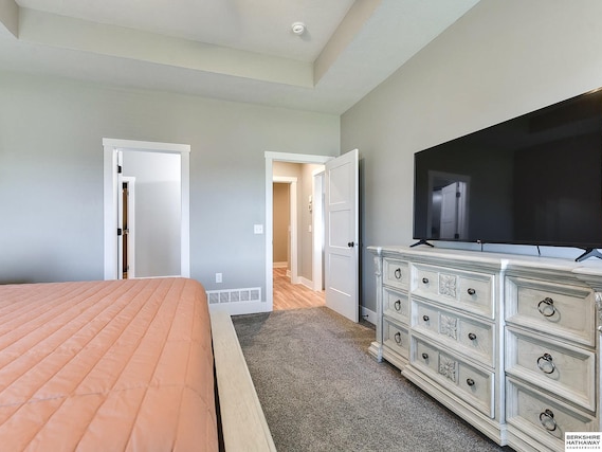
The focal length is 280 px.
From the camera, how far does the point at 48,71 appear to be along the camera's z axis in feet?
9.26

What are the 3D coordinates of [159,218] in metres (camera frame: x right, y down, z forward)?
(-2.76, -0.14, 5.56)

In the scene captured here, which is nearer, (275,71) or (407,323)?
(407,323)

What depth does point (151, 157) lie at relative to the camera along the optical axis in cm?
549

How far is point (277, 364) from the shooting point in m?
2.27

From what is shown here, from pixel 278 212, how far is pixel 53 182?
17.0ft

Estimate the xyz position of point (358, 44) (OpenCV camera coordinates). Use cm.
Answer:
(49, -154, 242)

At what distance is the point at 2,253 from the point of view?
110 inches

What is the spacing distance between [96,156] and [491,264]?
367cm

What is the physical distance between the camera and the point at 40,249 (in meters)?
2.90

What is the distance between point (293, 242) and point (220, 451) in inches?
189

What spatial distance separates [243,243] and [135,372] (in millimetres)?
2813

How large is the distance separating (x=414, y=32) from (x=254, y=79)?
5.08 ft

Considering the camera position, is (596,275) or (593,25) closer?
(596,275)

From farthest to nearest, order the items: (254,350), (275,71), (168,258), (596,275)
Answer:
(168,258), (275,71), (254,350), (596,275)

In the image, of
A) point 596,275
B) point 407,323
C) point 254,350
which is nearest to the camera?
point 596,275

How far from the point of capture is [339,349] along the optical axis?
2537mm

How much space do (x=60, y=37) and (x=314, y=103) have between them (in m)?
2.50

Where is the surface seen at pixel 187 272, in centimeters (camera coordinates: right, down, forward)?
(-133, 55, 335)

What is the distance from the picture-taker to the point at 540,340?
1.26m

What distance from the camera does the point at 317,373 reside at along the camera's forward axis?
214 cm

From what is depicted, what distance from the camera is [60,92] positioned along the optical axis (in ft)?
9.69

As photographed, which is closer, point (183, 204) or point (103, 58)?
point (103, 58)
